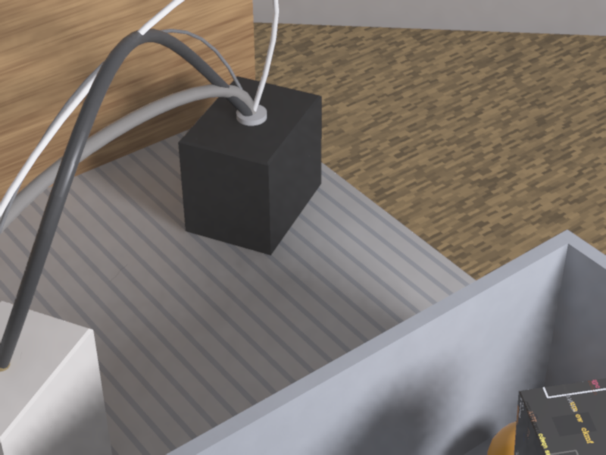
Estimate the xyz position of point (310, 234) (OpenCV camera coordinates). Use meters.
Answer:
(0.007, 0.007, 1.167)

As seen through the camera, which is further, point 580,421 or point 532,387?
point 532,387

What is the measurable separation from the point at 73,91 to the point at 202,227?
0.18 m

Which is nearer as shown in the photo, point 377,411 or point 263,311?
point 377,411

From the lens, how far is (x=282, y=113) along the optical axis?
113.5cm

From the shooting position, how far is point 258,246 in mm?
1140

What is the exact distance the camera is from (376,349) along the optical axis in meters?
0.81

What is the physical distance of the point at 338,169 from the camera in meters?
2.80

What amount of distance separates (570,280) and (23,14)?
0.53m

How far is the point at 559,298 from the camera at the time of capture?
923 mm

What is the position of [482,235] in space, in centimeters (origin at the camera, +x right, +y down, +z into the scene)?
(37.5, 1.7, 261.9)

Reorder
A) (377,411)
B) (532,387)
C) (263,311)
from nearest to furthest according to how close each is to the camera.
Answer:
(377,411) → (532,387) → (263,311)

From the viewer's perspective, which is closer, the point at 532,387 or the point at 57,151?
the point at 532,387

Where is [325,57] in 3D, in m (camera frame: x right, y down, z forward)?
(0.057, -0.431, 3.172)

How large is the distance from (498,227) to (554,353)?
1701 mm

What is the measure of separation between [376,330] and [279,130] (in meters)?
0.20

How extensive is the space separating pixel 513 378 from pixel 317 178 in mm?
343

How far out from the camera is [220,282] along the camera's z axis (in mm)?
1115

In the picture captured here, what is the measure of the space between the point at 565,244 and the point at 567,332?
7.9cm

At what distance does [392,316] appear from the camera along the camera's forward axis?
1080mm

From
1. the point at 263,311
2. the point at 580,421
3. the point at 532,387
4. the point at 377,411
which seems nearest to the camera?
the point at 580,421

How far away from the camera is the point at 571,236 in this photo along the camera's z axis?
0.90 meters

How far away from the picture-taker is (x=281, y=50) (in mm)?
3199
